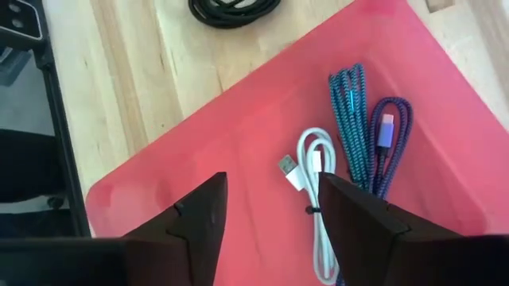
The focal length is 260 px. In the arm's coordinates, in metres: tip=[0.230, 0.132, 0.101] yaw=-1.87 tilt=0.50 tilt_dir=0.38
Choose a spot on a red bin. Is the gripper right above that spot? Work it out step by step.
Red bin: pixel (238, 151)
Spot straight below the gripper: (309, 167)
Gap right in the picture ≈ -0.065 m
Gap up in the picture ≈ 0.013 m
Picture right, in the arm's axes = (cos(yaw), sin(yaw)) = (cos(-1.87), sin(-1.87)) = (-0.295, -0.956)
Picture up, in the arm's axes = (-sin(yaw), cos(yaw)) = (0.956, -0.295)
Move = gap right · picture right + gap up · picture up = -0.065 · (-0.295, -0.956) + 0.013 · (0.956, -0.295) = (0.032, 0.058) m
Target = tip + move = (0.230, 0.132) + (0.032, 0.058) = (0.262, 0.190) m
Distance to move = √(0.032² + 0.058²) = 0.066 m
Lined up (within 0.02 m)? 0.066 ≥ 0.02, so no
